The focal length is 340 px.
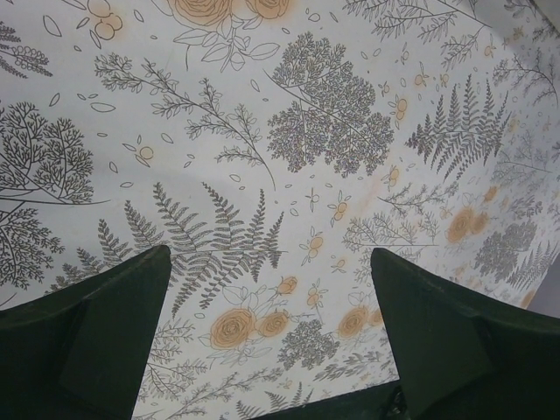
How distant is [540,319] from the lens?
7.3 cm

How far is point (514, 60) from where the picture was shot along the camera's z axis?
0.329m

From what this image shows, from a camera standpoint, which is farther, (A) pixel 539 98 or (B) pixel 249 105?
(A) pixel 539 98

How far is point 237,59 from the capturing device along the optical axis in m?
0.198

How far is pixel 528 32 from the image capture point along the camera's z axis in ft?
1.057

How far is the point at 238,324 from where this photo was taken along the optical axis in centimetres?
28.1

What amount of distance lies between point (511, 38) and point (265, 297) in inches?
12.76

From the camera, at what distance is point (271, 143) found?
0.231 m

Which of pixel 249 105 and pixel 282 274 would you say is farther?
pixel 282 274

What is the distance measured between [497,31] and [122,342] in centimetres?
37.2

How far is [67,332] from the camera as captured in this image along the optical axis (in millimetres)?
76

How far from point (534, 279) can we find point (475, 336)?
2.230 ft

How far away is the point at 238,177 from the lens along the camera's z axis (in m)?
0.228

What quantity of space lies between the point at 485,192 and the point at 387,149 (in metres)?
0.189

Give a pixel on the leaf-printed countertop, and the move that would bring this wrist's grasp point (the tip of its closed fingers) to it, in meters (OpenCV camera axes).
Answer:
(290, 157), offset (0.013, -0.058, 0.093)

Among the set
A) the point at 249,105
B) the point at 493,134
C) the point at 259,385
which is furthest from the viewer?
the point at 493,134

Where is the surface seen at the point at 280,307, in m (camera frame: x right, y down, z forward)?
(0.006, 0.082, 0.298)

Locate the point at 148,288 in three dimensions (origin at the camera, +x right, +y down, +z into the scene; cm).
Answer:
(-4.5, 2.7, 12.5)
